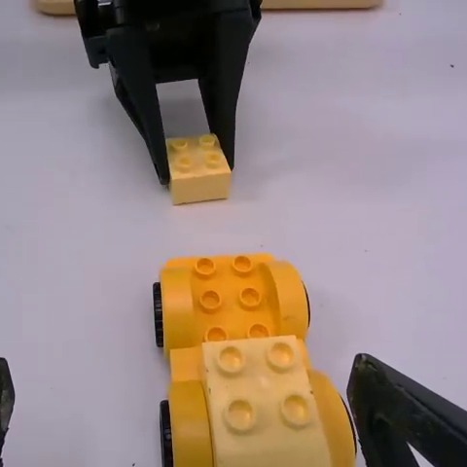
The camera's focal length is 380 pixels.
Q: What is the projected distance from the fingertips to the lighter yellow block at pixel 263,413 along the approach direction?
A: about 0.006 meters
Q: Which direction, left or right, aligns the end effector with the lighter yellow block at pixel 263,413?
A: right
